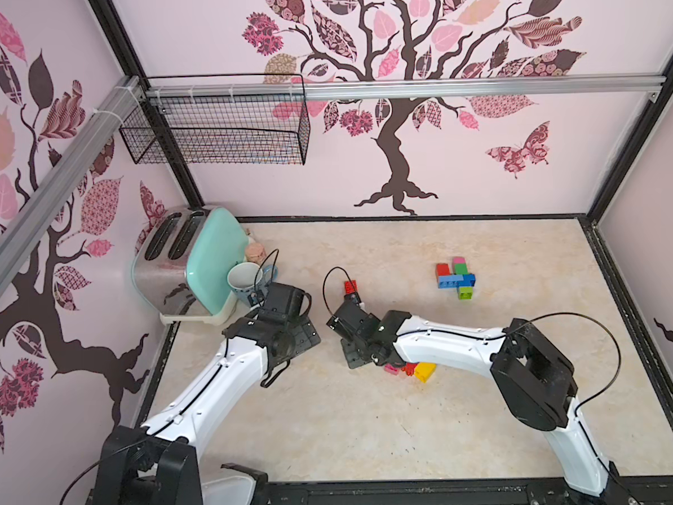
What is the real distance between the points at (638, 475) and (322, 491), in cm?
61.5
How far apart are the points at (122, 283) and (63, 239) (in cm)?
19.0
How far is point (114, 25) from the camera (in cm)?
81.2
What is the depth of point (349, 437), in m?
0.84
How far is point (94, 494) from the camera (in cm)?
41.5
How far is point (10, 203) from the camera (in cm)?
62.3
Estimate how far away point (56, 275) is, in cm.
70.9
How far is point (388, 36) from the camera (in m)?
0.88
